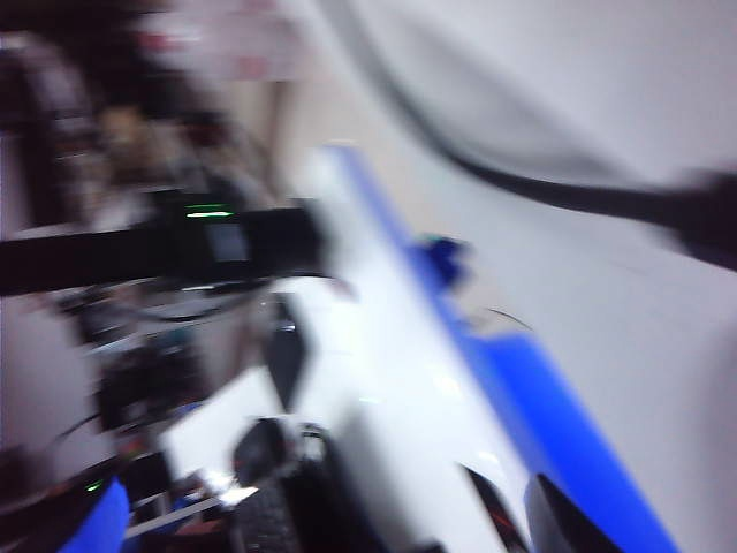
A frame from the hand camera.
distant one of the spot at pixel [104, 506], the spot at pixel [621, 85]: the spot at pixel [621, 85]
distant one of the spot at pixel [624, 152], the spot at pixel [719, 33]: the spot at pixel [624, 152]
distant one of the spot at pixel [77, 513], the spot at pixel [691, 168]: the spot at pixel [691, 168]
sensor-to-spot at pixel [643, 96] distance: 148mm
